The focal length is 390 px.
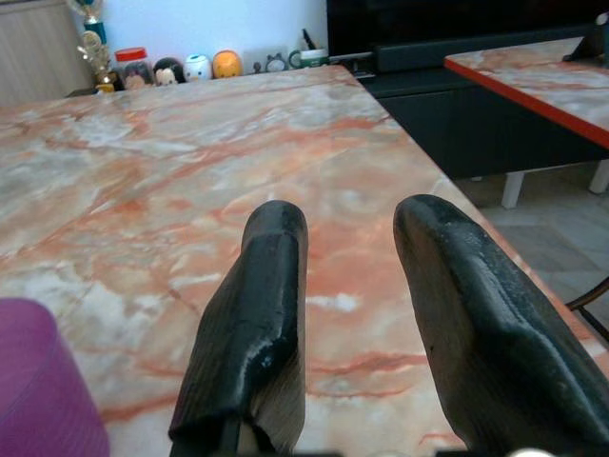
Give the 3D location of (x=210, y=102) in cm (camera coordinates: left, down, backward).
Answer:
(16.6, -22.0, -68.0)

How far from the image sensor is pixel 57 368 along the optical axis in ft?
0.453

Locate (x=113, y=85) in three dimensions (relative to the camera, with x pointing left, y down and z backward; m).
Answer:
(0.680, -0.504, -1.360)

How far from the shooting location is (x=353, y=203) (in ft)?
1.167

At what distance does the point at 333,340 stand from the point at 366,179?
20.4 centimetres

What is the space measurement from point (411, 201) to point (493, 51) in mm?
894

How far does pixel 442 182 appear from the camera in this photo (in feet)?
1.221

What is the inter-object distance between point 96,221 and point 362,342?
0.287 meters

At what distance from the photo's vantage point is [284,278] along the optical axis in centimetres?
6.5

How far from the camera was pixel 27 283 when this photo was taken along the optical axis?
11.87 inches

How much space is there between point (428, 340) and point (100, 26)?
1.594 metres

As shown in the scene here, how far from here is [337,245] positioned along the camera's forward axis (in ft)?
1.005

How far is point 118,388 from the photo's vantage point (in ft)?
0.705

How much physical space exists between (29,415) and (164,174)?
0.349 meters

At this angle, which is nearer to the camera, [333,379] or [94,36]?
[333,379]

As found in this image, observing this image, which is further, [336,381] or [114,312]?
[114,312]

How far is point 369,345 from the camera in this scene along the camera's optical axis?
8.85 inches

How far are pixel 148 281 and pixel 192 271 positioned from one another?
0.108ft

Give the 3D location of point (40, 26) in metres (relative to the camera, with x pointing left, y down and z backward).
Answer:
(0.764, -0.581, -1.106)

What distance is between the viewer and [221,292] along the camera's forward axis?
6.9 cm

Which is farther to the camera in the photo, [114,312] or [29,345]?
[114,312]

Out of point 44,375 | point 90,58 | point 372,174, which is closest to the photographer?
point 44,375

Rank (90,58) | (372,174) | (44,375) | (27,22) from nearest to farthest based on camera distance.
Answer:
1. (44,375)
2. (372,174)
3. (27,22)
4. (90,58)
